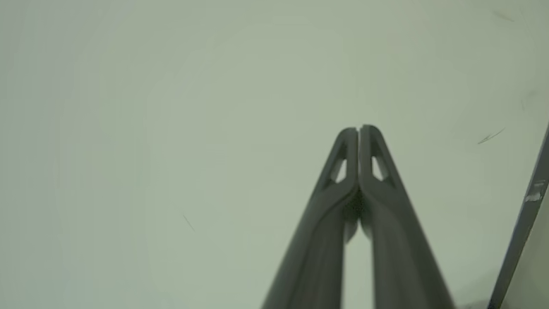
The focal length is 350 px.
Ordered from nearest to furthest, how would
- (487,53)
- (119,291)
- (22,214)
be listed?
(487,53) → (22,214) → (119,291)

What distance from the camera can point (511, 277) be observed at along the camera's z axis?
0.92m

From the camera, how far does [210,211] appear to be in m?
0.77

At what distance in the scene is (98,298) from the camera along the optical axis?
0.97m

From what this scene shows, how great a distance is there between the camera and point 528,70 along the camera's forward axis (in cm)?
52.2

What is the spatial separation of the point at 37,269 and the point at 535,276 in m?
1.17

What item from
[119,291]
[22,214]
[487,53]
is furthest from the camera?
[119,291]

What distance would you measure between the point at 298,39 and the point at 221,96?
15.8 cm

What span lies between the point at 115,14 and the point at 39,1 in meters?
0.09

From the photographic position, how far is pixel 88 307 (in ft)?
3.25

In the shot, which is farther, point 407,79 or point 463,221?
point 463,221

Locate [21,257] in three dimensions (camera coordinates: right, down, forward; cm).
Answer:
(-52.6, 21.4, 84.6)

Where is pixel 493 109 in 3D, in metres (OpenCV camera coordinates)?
(0.402, -0.081, 0.579)

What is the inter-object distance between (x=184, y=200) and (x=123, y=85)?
10.57 inches

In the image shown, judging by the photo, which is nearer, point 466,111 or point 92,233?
point 466,111

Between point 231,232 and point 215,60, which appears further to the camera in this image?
point 231,232

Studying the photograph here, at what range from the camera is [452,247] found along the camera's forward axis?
876 millimetres

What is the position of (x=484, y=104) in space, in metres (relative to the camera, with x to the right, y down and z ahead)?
(0.380, -0.089, 0.573)

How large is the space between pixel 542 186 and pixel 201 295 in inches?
34.62

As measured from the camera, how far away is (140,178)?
70.6cm

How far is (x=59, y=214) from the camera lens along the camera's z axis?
2.499 ft

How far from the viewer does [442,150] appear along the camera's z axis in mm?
652

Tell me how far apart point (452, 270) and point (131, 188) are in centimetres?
85.1
